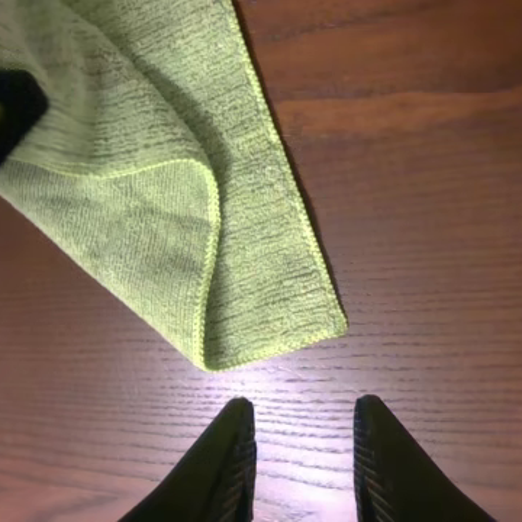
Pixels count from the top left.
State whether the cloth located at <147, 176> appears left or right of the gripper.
Left.

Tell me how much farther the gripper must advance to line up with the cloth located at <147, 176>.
14.4 cm.

